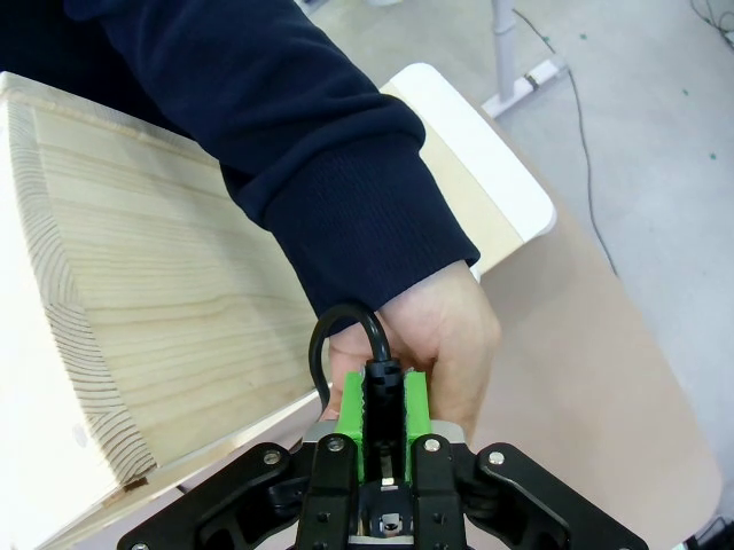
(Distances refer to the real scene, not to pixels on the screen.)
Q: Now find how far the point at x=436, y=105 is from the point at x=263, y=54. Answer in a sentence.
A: From the point at x=263, y=54 to the point at x=436, y=105 it is 239 millimetres.
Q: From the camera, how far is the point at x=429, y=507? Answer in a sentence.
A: The point at x=429, y=507 is at a depth of 78 millimetres.
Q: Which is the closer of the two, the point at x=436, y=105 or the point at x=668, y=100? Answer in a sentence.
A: Looking at the point at x=436, y=105 and the point at x=668, y=100, what sits nearer the lens is the point at x=436, y=105.
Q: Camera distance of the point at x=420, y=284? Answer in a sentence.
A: By my estimate, the point at x=420, y=284 is 167 millimetres from the camera.
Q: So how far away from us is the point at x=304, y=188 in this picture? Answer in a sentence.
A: Measured from the camera, the point at x=304, y=188 is 165 millimetres away.
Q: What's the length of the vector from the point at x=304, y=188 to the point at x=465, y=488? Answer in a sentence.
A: The vector from the point at x=304, y=188 to the point at x=465, y=488 has a length of 126 millimetres.
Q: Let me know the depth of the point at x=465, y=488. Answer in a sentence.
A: The estimated depth of the point at x=465, y=488 from the camera is 96 millimetres.
